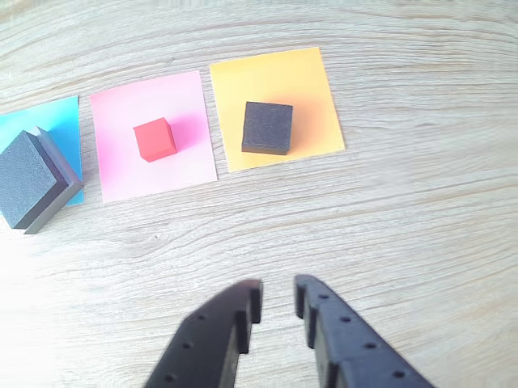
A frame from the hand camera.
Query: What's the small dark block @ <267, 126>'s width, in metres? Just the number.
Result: 0.054
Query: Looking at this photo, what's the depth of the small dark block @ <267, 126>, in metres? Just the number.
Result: 0.325
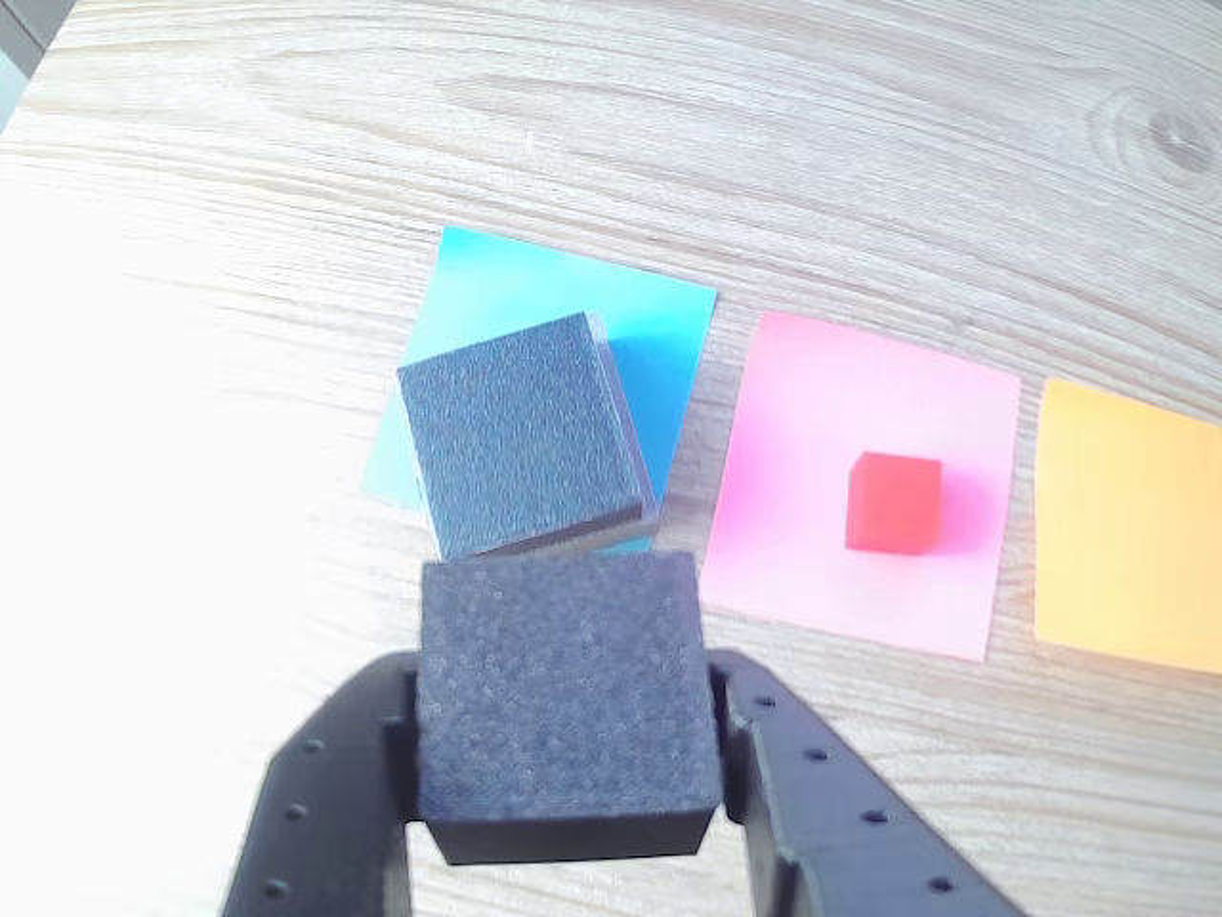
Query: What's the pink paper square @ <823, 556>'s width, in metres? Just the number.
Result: 0.130
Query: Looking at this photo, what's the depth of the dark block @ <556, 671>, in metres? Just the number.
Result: 0.110
